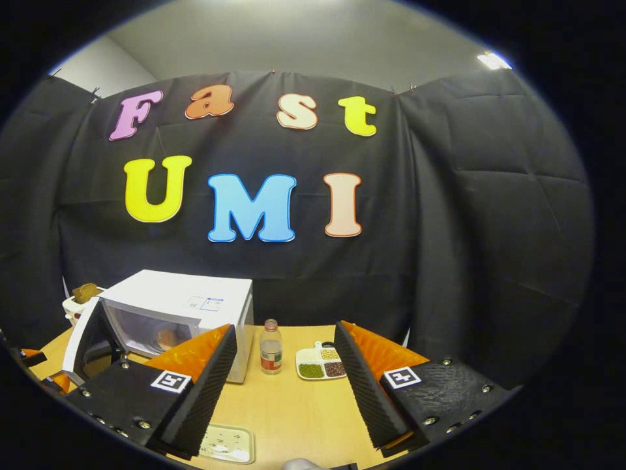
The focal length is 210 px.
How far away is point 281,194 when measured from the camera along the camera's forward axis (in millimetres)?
796

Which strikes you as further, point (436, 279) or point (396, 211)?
point (396, 211)

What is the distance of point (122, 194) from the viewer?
0.594 m

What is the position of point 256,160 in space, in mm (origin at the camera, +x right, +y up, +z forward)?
(-213, 336, 754)

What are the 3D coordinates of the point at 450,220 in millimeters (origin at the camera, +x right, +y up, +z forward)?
(534, 66, 682)

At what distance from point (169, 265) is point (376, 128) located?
1176 millimetres

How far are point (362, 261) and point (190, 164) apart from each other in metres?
0.849

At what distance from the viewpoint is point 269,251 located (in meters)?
0.802

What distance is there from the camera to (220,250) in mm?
750

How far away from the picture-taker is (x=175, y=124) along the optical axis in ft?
2.059

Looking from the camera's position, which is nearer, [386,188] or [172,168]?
[172,168]

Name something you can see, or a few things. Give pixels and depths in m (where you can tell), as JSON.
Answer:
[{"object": "empty pale tray", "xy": [226, 444]}, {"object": "bottle", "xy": [271, 348], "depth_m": 0.425}, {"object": "white microwave", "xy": [184, 303], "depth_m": 0.383}]

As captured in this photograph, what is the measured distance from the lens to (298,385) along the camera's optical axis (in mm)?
416

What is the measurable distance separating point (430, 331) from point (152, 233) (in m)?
1.218

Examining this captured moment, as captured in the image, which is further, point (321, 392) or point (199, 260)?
point (199, 260)

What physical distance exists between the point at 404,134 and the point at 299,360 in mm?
1172

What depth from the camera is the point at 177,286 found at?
1.511 ft

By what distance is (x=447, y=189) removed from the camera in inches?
27.13
